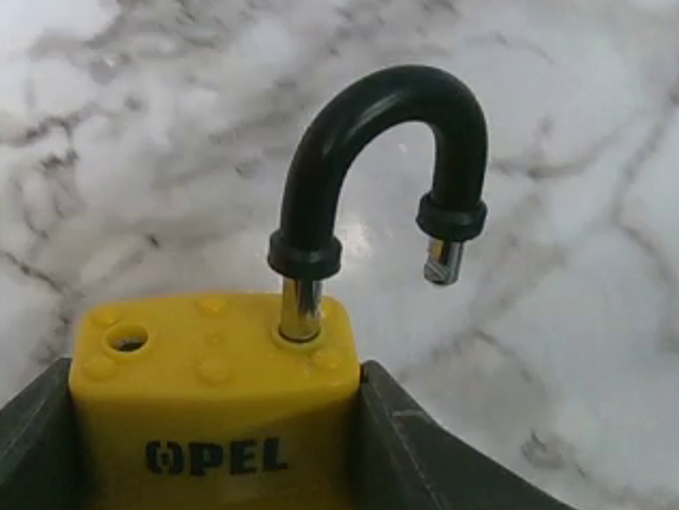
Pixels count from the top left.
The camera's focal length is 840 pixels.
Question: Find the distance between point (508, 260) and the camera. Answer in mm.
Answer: approximately 193 mm

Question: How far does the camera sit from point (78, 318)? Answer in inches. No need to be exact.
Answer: approximately 7 in

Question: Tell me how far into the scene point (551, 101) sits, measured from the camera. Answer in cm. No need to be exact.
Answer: approximately 19 cm

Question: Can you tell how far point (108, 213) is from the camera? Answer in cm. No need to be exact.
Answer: approximately 16 cm

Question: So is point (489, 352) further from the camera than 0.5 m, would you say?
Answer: nope

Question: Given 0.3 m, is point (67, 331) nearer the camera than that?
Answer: yep

